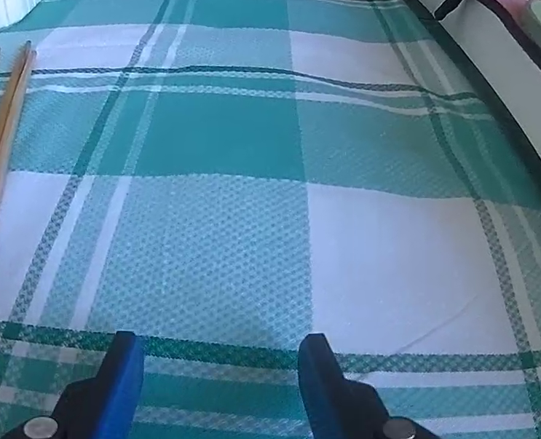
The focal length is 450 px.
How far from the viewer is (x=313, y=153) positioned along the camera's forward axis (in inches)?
8.03

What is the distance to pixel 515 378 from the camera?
131 millimetres

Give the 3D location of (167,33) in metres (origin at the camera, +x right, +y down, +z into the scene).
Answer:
(-0.069, -0.130, 0.287)

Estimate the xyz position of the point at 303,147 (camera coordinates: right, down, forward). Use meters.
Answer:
(0.016, -0.033, 0.206)

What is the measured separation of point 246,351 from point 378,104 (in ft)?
0.542

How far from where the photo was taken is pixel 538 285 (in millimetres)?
160

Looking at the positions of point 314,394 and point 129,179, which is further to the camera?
point 129,179

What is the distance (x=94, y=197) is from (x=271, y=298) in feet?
0.275

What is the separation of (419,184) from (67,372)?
0.533 feet

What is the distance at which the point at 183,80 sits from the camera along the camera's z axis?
0.243 m

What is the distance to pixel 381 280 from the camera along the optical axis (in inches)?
6.20

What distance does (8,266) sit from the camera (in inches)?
5.63

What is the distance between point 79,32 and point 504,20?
11.24 inches

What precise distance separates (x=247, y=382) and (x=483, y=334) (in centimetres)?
8.5

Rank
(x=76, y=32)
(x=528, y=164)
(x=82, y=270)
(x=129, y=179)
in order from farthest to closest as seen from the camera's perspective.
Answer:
1. (x=76, y=32)
2. (x=528, y=164)
3. (x=129, y=179)
4. (x=82, y=270)

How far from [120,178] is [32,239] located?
4.6cm

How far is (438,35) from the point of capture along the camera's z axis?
1.045ft

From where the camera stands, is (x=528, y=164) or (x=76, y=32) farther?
(x=76, y=32)

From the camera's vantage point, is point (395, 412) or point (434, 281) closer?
point (395, 412)

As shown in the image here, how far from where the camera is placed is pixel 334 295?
151 millimetres

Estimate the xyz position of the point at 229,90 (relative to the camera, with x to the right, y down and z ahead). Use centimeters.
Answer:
(-2.1, -7.1, 23.8)

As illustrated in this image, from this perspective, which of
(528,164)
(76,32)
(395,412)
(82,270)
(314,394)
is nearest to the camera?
(314,394)

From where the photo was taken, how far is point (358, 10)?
354mm
